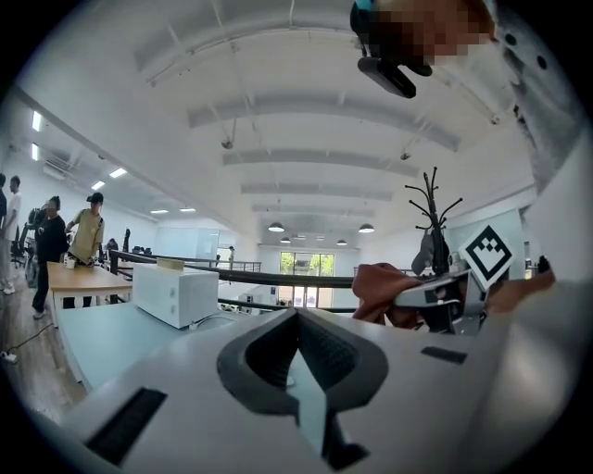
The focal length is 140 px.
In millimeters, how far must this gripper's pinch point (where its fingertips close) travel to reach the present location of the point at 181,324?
713

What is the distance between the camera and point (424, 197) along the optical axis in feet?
11.582

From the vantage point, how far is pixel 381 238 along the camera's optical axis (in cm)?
546.6

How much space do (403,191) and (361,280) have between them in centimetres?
526.3

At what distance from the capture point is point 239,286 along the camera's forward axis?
17.532 ft

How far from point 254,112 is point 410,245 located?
556.9 cm

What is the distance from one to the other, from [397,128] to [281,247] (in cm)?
575.2

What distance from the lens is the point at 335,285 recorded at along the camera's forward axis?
0.939 meters

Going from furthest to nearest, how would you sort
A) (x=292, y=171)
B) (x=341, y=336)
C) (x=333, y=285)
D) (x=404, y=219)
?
(x=404, y=219), (x=292, y=171), (x=333, y=285), (x=341, y=336)

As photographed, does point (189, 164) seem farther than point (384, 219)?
No

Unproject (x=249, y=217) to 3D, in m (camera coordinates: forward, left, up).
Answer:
(5.507, 1.917, 0.947)

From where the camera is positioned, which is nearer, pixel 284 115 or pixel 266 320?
pixel 266 320

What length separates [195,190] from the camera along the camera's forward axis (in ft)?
8.615

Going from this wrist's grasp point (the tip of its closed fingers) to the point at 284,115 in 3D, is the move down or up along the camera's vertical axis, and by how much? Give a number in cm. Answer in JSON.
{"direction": "up", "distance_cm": 237.4}

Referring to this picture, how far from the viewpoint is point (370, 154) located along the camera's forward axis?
290.1cm

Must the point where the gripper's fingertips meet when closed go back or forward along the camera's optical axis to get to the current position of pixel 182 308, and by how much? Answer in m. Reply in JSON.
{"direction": "forward", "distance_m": 0.375}

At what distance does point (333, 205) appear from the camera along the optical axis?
16.407 ft

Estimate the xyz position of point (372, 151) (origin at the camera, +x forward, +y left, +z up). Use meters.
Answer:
(2.792, -1.834, 2.147)

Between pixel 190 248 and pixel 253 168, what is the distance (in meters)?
3.908

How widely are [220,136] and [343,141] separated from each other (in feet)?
8.884

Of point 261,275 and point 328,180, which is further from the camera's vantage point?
point 328,180

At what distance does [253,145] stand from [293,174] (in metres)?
1.363

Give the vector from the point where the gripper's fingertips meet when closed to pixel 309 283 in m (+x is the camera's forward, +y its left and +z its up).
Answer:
(0.824, -0.083, -0.246)

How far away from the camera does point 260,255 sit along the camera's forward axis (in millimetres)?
6360

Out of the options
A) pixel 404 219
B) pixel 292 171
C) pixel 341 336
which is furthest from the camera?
pixel 404 219

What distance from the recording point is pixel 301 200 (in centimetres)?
491.2

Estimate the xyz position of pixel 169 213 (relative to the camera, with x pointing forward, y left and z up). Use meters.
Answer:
(4.524, 5.239, 1.108)
